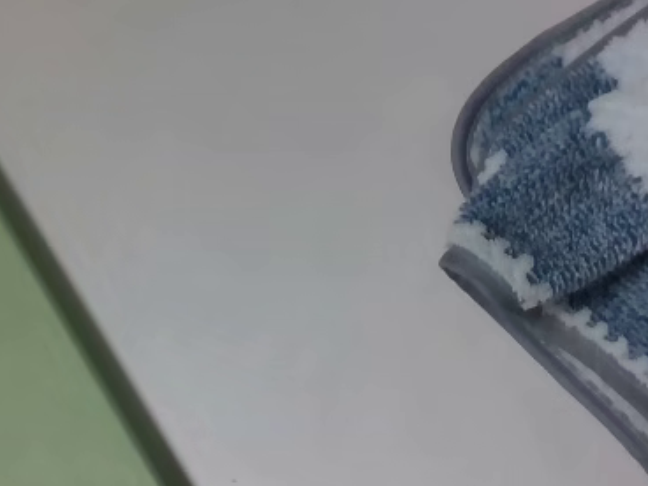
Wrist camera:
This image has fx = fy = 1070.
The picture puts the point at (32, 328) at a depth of 17.5 in.
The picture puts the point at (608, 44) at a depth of 15.4 in.
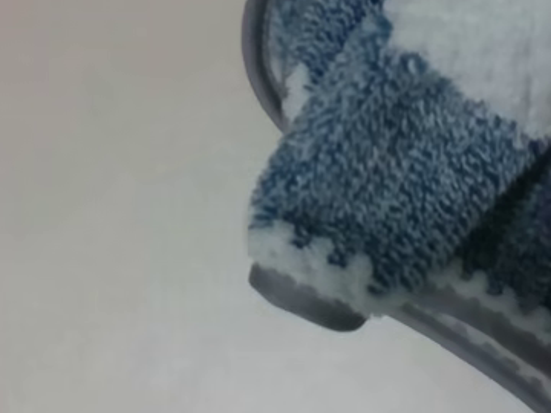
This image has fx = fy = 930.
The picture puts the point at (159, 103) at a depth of 11.4 in.
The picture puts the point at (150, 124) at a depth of 11.5 in.
